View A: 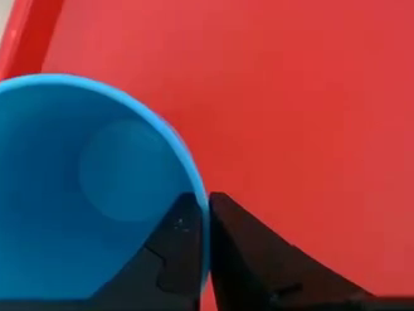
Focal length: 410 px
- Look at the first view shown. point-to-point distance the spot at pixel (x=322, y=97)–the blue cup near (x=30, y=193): 19.9 cm.
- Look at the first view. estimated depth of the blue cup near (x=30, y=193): 14.2 cm.
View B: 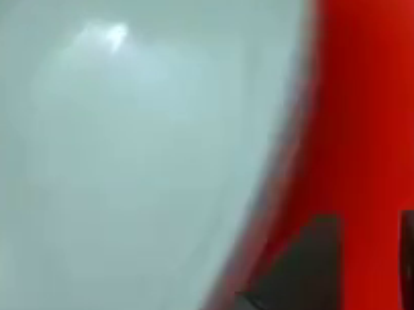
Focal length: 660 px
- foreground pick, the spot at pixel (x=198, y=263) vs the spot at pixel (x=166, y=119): The spot at pixel (x=198, y=263).
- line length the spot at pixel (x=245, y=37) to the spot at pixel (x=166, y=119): 3.8 cm.
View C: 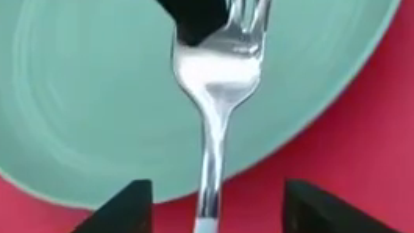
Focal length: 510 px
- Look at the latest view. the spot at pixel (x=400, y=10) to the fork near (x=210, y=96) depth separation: 8.3 cm.
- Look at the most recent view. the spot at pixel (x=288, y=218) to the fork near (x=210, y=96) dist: 4.5 cm.
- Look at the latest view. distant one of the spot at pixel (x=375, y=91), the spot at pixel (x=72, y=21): The spot at pixel (x=72, y=21).
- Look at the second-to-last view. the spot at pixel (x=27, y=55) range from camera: 28.9 cm.
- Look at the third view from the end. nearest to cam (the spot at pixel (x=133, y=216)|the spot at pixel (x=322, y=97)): The spot at pixel (x=133, y=216).
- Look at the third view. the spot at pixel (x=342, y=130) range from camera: 20.9 cm.
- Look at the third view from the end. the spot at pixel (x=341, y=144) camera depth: 28.2 cm.
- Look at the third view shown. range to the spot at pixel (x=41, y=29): 29.1 cm.
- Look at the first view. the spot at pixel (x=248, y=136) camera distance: 27.1 cm.
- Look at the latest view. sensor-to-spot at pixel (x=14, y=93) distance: 27.1 cm.
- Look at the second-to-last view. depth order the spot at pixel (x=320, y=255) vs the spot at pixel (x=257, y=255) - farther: The spot at pixel (x=257, y=255).
